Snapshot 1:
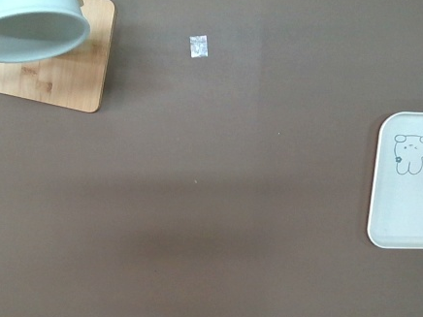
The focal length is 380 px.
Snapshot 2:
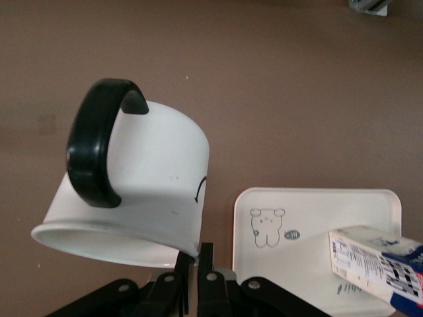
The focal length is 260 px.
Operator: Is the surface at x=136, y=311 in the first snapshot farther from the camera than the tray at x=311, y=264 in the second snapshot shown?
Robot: yes
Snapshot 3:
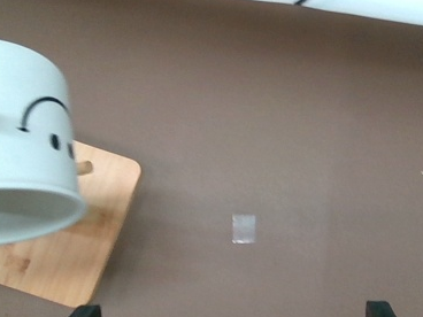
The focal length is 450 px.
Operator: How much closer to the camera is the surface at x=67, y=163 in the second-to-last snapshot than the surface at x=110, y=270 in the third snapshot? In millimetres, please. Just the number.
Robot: 390
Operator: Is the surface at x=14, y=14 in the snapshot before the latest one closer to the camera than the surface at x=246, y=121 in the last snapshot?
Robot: yes
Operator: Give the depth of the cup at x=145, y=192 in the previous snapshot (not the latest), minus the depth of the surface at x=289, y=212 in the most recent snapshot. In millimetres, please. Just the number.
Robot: -364
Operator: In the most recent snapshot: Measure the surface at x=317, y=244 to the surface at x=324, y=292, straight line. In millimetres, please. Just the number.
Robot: 50
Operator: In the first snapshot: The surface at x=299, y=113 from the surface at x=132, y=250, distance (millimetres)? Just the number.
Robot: 338
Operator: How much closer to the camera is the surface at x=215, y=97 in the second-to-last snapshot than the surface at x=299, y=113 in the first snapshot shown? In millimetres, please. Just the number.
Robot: 170
